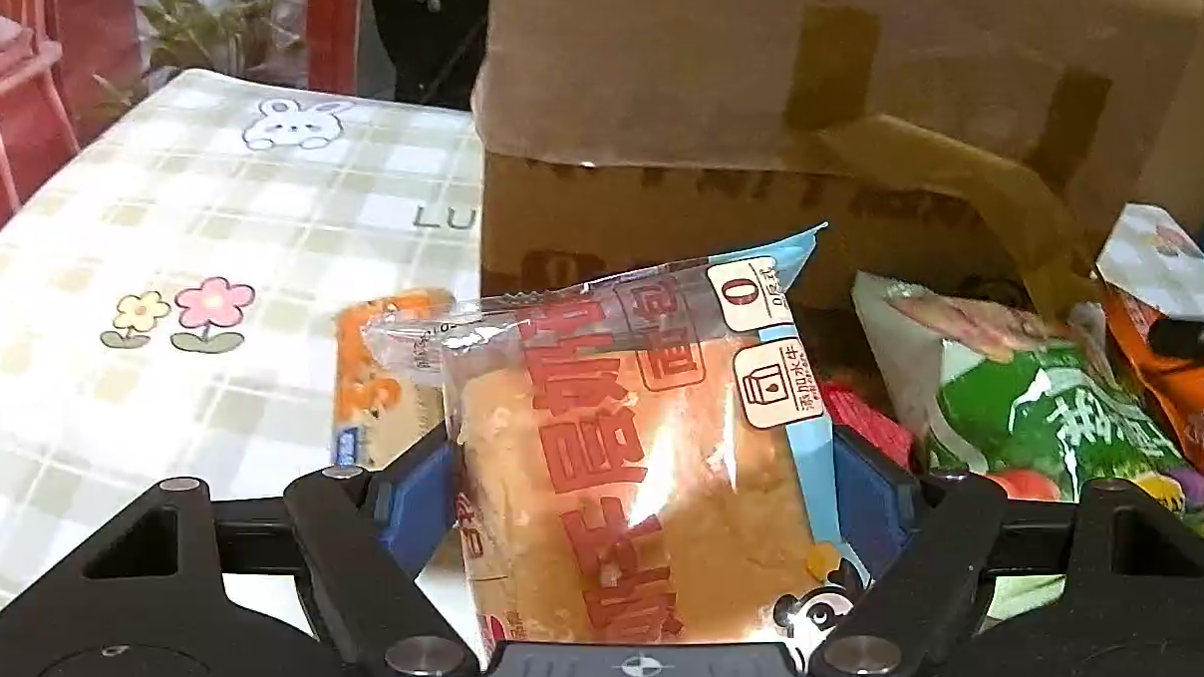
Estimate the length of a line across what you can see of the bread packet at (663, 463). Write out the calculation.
Actual span ≈ 6.8 cm
Edge pixels: (458, 507), (830, 429)
Apparent span = √((830 - 458)² + (507 - 429)²) = 380 px
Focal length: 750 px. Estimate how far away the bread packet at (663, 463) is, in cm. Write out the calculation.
Depth = focal length · actual span / apparent span = 750 · 6.8 / 380 = 13.4 cm
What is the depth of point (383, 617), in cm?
6.4
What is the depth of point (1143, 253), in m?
0.517
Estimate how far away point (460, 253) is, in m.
0.386
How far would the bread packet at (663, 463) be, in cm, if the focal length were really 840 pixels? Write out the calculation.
Depth = focal length · actual span / apparent span = 840 · 6.8 / 380 = 15.0 cm
